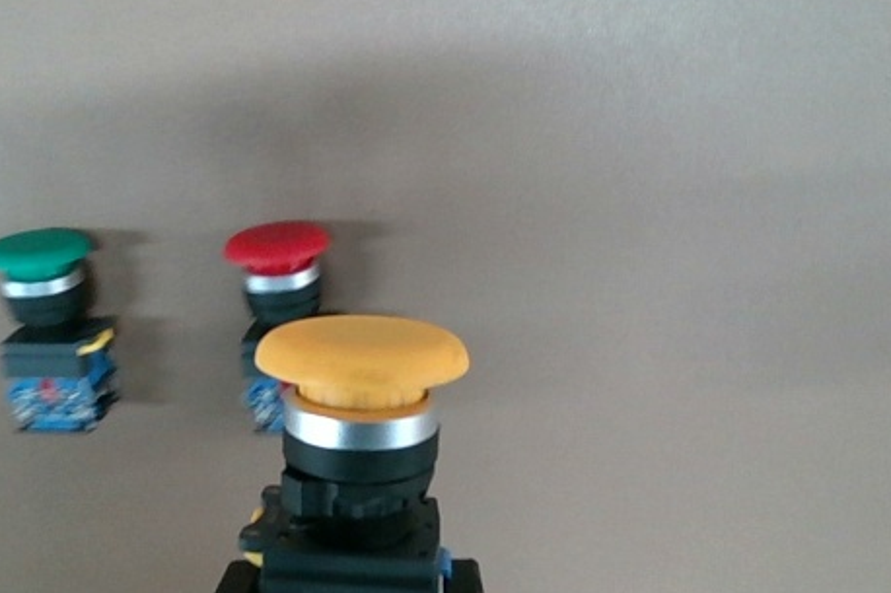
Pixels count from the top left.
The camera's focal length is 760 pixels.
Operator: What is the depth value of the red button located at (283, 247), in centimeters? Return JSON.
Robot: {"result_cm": 27.3}
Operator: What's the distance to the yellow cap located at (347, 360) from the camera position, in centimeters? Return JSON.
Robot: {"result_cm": 13.7}
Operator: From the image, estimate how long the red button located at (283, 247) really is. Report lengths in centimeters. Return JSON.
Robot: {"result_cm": 3.7}
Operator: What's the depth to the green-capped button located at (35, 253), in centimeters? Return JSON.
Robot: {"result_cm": 28.3}
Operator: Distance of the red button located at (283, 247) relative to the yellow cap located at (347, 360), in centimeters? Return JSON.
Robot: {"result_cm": 14.4}
